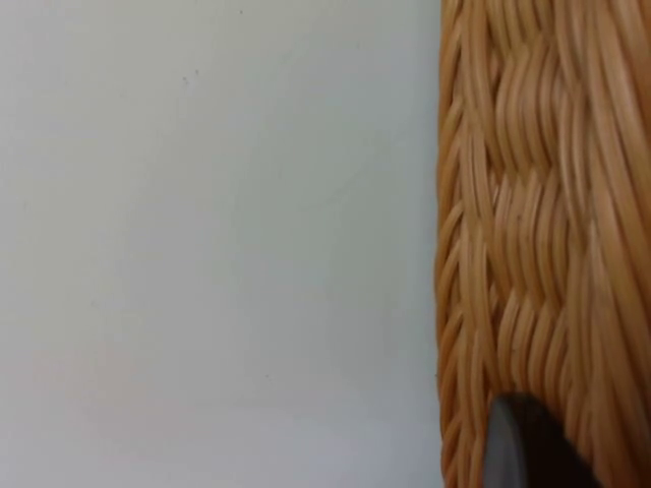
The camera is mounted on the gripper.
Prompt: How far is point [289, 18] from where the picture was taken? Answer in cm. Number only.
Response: 24.2

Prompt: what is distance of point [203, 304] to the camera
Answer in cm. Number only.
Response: 23.2

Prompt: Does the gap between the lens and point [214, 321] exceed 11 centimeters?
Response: yes

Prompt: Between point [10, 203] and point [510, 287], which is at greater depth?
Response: point [10, 203]

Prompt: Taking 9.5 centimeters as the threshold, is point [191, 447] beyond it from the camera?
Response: yes

